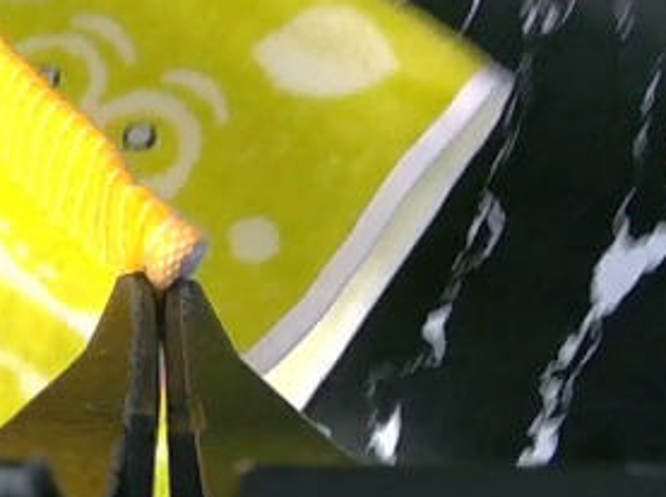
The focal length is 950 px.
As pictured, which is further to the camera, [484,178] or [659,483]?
[484,178]

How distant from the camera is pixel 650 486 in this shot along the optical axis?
37 mm

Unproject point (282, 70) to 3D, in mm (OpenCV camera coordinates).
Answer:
(-14, -50, 262)

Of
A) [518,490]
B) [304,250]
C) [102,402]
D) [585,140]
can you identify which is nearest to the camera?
[518,490]

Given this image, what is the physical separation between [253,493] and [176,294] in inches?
3.88

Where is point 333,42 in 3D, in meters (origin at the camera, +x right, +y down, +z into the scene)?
(-0.001, -0.057, 0.262)

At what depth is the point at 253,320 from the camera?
0.247 meters

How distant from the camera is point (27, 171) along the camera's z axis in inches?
6.02

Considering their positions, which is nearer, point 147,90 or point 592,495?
point 592,495

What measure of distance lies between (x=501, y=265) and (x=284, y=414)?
18.8cm

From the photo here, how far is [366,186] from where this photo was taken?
9.88 inches

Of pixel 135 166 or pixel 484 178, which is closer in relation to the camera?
pixel 135 166

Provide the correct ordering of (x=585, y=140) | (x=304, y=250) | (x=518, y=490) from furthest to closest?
(x=585, y=140), (x=304, y=250), (x=518, y=490)

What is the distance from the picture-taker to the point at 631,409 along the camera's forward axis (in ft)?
0.875

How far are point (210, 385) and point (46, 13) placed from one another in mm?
204

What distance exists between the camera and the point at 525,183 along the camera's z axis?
275 millimetres

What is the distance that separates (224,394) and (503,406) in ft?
0.608

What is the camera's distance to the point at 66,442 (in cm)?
8.2

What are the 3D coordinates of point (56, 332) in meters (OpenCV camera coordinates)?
(-0.086, 0.027, 0.287)

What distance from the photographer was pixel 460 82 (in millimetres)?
259

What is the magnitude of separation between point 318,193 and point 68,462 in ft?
0.583

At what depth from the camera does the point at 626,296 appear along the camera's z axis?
0.882 ft
